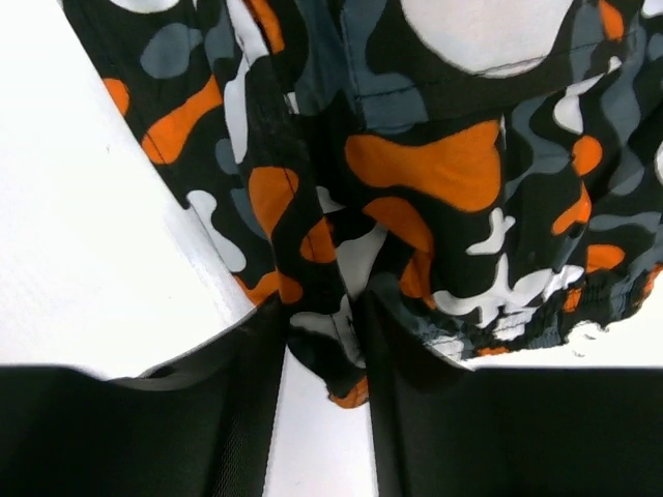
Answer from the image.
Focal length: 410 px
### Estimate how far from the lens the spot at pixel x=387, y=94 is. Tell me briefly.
It's about 10.7cm away.

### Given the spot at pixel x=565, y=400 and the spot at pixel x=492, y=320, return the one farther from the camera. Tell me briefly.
The spot at pixel x=492, y=320, it's more distant.

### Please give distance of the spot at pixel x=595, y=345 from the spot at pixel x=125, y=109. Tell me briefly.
About 28.0cm, straight-line.

